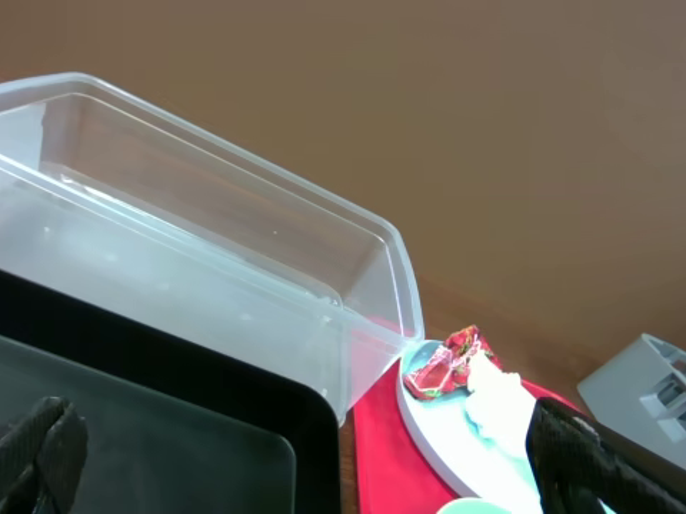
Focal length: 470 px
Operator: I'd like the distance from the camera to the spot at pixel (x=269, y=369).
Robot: About 29.6 centimeters
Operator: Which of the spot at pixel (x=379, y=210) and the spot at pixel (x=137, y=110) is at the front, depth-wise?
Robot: The spot at pixel (x=137, y=110)
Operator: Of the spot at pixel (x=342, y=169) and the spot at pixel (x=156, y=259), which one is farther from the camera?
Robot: The spot at pixel (x=342, y=169)
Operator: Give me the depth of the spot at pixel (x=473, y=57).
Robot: About 53.8 centimeters
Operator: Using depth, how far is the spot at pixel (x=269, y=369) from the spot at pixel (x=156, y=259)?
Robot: About 10.1 centimeters
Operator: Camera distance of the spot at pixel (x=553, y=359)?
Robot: About 64.0 centimeters
